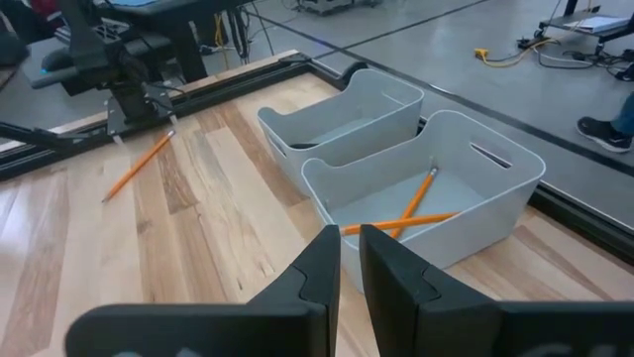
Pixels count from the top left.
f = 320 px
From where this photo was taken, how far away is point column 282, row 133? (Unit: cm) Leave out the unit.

48.6

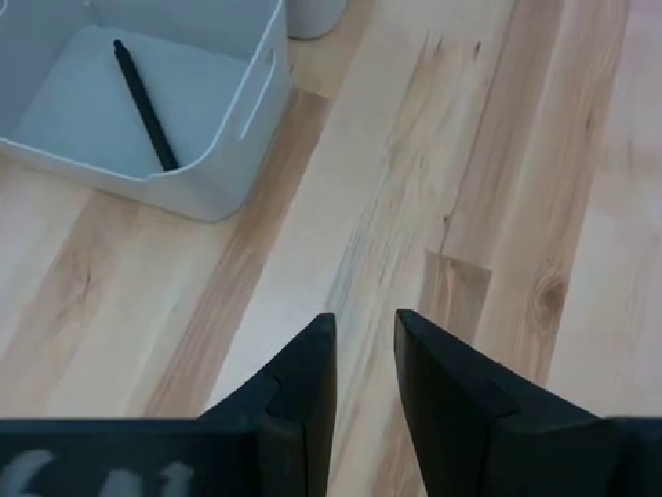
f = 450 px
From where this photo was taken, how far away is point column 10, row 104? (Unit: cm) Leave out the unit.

30.2

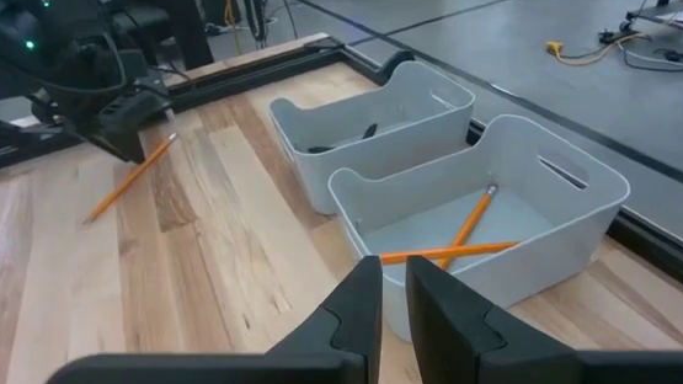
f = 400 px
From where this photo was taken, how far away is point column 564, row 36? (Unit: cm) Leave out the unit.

293.0

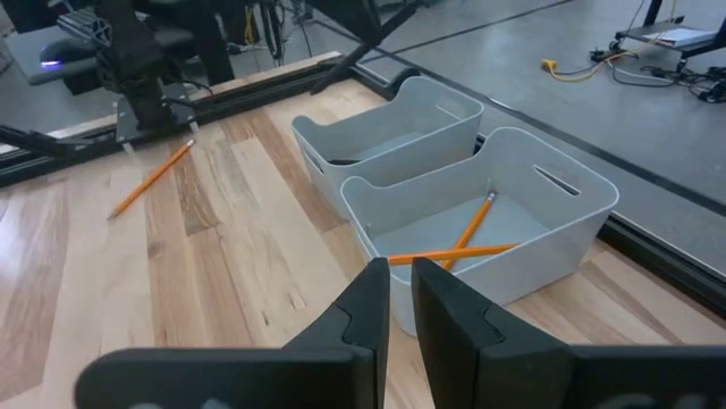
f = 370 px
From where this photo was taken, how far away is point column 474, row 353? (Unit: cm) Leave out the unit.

6.1

